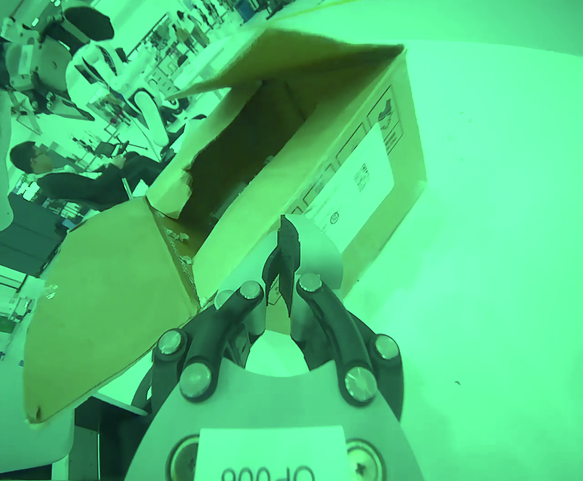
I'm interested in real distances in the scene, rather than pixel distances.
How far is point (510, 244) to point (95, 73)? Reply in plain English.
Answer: A straight line from point (510, 244) to point (95, 73) would be 240 cm long.
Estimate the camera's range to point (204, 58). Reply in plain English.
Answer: In this image, the depth of point (204, 58) is roughly 171 cm.
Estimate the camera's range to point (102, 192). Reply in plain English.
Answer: The range from the camera to point (102, 192) is 172 cm.
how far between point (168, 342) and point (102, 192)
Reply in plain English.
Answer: The segment joining point (168, 342) and point (102, 192) has a length of 223 cm.
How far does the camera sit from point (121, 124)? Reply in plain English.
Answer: Along the camera's viewing axis, point (121, 124) is 468 cm out.
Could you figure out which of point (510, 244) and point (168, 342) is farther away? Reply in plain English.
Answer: When point (510, 244) and point (168, 342) are compared by camera distance, the farther is point (510, 244).
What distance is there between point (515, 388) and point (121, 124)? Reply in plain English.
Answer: The actual distance between point (515, 388) and point (121, 124) is close to 648 cm.
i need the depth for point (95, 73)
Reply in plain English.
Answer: The depth at point (95, 73) is 149 cm.
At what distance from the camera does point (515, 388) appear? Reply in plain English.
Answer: Point (515, 388) appears at a camera distance of 15 cm.
